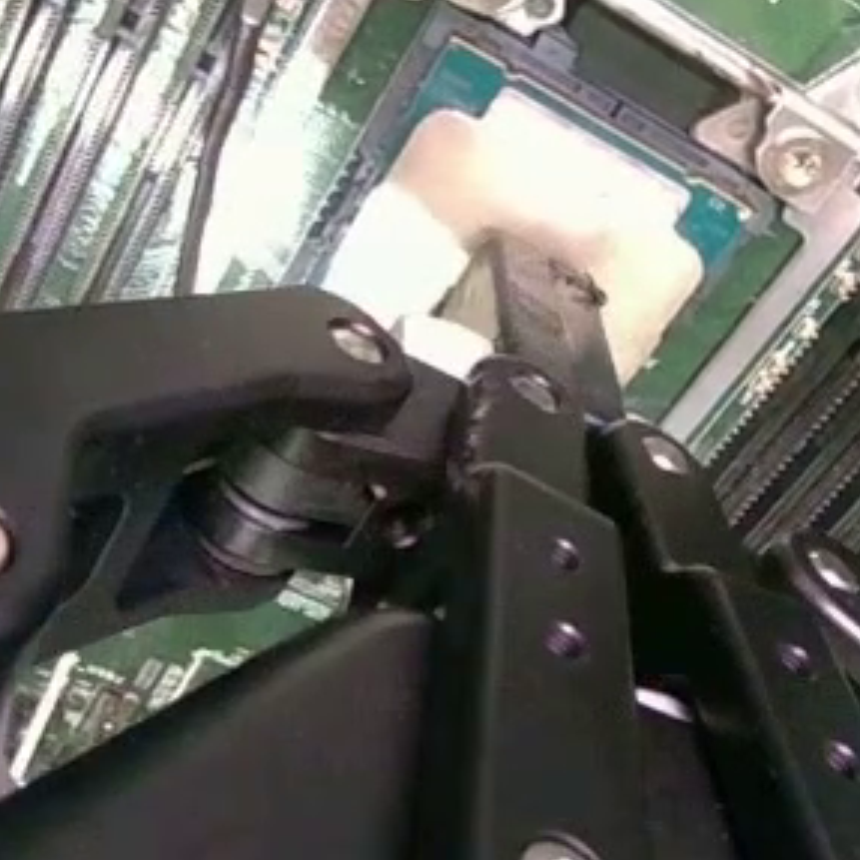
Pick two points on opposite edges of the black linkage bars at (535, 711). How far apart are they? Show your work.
Physical size ≈ 1.4 cm
Opposite edges: (427, 711), (633, 711)
Size in pixels = 633 − 427 = 206 px
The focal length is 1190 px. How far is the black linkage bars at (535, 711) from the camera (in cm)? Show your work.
Distance = focal length × physical size / size in pixels = 1190 × 1.4 / 206 = 8.1 cm
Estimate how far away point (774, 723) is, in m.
0.09
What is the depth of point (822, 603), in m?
0.11
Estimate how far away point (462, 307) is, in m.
0.15
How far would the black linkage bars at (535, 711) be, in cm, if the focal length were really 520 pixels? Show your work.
Distance = focal length × physical size / size in pixels = 520 × 1.4 / 206 = 3.5 cm
